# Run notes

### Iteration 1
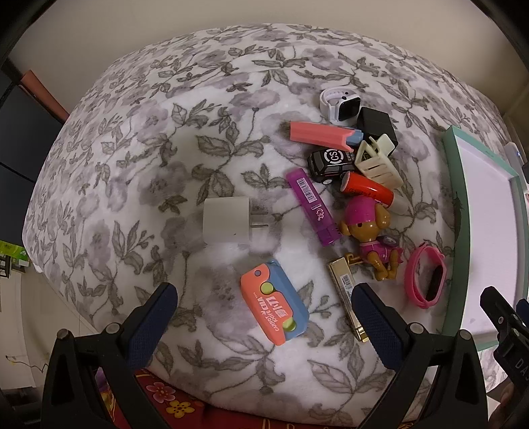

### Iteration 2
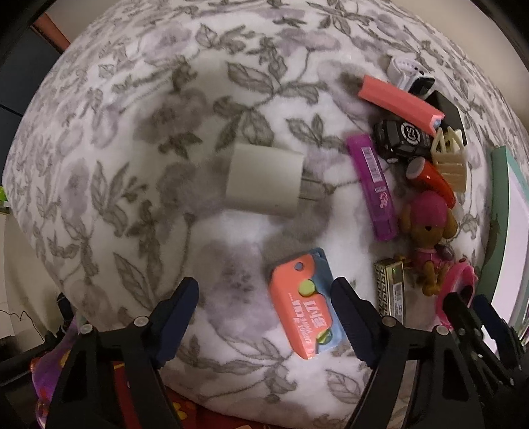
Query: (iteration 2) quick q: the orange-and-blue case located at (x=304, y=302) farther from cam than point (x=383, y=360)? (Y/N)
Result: Y

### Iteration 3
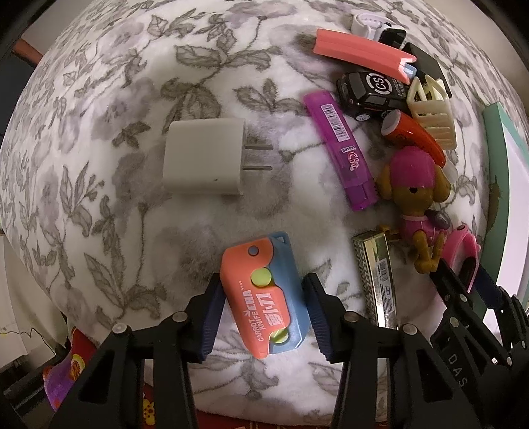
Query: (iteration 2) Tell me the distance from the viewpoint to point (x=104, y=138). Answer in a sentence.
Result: It's about 14.9 cm away.

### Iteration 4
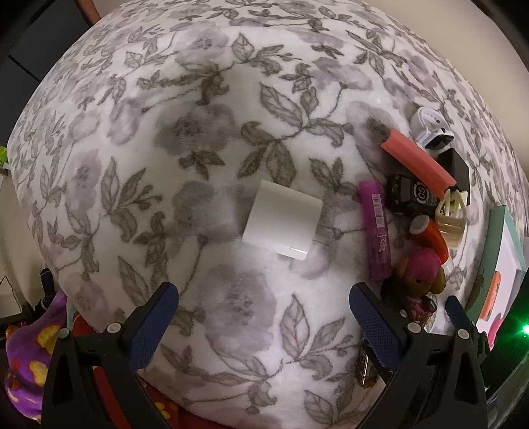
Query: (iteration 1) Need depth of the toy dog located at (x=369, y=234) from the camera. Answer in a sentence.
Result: It's 15.8 cm away.
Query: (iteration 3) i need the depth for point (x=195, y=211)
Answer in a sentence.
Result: I'd say 12.2 cm.
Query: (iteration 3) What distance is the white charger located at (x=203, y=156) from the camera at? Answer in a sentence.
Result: The camera is 9.7 cm from the white charger located at (x=203, y=156).
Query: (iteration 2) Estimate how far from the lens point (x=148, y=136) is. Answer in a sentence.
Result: The depth is 14.7 cm.
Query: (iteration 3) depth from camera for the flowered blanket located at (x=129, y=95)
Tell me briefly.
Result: About 12.5 cm.
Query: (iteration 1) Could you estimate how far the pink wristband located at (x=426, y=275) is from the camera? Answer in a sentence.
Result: It's 16.2 cm away.
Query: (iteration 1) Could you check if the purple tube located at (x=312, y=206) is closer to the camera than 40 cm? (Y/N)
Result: Y
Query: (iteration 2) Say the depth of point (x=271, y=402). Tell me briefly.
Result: Looks like 12.1 cm.
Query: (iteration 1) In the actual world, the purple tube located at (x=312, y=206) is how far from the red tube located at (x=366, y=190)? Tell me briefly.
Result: approx 5.4 cm
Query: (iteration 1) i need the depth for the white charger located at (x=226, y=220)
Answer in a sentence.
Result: The camera is 17.6 cm from the white charger located at (x=226, y=220).
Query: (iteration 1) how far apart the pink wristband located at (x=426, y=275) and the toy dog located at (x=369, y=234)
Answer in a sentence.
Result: It comes to 9.6 cm.
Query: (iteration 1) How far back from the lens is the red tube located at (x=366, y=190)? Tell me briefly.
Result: Maybe 17.3 cm.
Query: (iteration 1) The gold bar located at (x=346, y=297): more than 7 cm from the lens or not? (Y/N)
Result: Y
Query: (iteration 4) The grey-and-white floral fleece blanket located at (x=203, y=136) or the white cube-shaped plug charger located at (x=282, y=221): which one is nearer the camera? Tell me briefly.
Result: The white cube-shaped plug charger, it seems.
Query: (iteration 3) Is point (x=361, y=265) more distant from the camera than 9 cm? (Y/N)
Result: Y
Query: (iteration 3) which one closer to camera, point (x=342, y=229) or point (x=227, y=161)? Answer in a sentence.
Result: That would be point (x=227, y=161).
